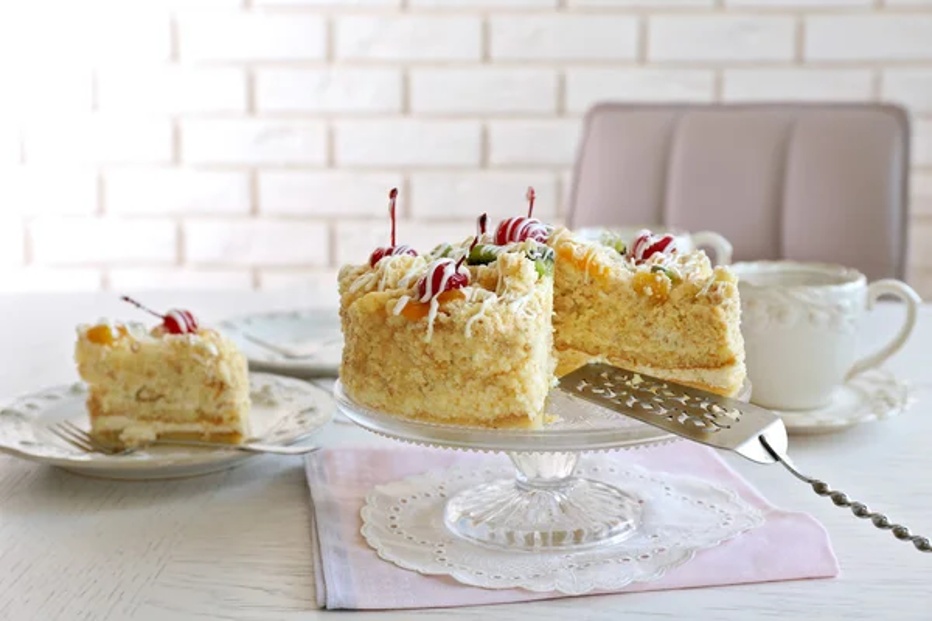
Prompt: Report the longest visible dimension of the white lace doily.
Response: I'd put the white lace doily at 21.5 cm.

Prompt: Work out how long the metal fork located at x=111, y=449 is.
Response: Probably 16.5 cm.

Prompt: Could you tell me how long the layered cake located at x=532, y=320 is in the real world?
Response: I'd say 21.6 cm.

